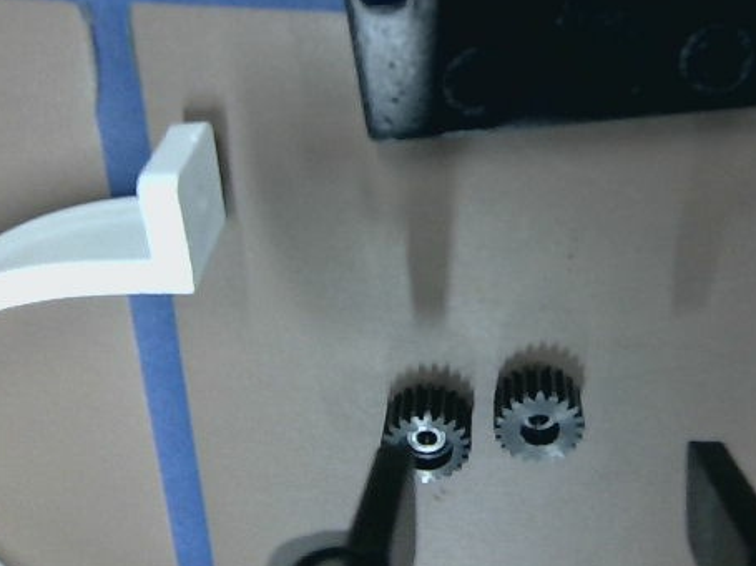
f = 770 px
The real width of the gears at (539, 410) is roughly 2.1cm.
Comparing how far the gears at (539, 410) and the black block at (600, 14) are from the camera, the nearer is the black block.
